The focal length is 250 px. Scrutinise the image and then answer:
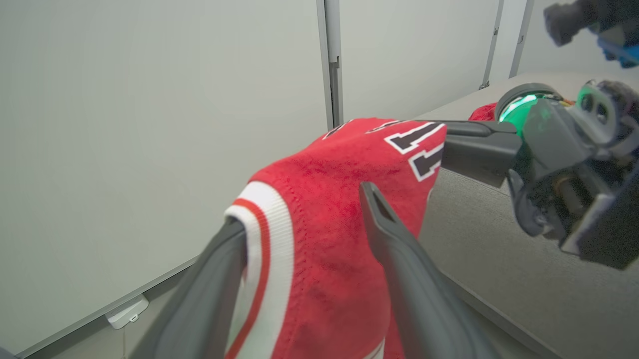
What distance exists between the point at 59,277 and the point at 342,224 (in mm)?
728

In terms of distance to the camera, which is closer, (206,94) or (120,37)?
(120,37)

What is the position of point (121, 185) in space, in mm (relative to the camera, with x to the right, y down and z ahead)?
(-426, 28, 513)

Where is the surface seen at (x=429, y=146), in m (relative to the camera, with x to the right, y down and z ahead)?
(0.054, -0.013, 0.120)

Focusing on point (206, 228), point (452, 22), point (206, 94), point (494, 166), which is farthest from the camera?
point (452, 22)

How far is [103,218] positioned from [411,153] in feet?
2.165

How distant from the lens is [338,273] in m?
0.106

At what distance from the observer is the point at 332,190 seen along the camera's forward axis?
0.362ft

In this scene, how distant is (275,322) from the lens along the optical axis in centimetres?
8.9

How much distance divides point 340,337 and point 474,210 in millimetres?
390

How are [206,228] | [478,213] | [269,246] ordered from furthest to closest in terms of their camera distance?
1. [206,228]
2. [478,213]
3. [269,246]

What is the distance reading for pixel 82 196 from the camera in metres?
0.477

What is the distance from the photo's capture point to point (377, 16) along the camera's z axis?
2.477 feet

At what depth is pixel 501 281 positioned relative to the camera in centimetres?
39.2

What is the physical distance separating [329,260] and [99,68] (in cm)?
56.4

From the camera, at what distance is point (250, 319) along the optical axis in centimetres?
8.9

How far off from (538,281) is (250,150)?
646mm

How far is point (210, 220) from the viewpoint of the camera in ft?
2.219

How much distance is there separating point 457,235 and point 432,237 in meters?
0.059

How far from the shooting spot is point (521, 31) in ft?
3.614

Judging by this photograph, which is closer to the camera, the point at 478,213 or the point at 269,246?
the point at 269,246

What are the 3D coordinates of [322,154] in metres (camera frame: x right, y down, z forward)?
(0.001, -0.008, 0.112)

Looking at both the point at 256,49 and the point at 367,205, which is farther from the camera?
the point at 256,49
